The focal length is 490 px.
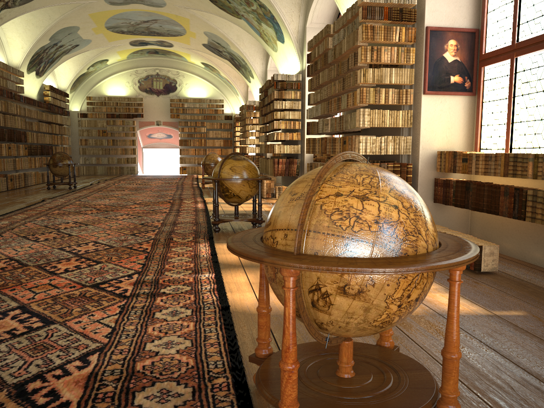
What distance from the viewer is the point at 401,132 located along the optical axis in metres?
7.98

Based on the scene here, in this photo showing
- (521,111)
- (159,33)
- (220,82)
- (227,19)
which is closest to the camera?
(521,111)

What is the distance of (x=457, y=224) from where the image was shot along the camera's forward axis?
779 centimetres

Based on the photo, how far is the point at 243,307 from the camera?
14.8ft

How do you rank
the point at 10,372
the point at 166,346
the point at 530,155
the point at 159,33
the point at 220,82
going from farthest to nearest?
the point at 220,82, the point at 159,33, the point at 530,155, the point at 166,346, the point at 10,372

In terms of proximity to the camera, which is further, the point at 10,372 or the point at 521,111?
the point at 521,111

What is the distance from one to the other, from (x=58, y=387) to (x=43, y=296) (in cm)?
208

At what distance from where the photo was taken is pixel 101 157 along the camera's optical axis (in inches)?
1203

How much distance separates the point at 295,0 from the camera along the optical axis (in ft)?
47.6

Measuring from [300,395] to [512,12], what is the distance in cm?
643

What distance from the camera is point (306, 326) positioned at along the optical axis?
228 cm

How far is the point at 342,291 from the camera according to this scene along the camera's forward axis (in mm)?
2153

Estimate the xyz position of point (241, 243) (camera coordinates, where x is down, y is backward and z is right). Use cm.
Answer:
(20, -243, -15)

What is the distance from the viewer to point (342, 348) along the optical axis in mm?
2597

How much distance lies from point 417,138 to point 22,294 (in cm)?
584

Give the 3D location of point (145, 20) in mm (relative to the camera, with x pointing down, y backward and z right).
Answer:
(-8499, -22747, -5876)

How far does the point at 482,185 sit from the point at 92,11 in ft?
62.8

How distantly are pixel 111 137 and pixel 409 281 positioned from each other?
31457 millimetres

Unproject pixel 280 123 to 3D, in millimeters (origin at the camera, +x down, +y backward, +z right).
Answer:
(-2481, -15068, 263)

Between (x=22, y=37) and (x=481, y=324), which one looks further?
(x=22, y=37)

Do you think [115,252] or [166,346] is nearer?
[166,346]

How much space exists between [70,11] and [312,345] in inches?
809

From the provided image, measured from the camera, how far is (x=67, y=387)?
291cm
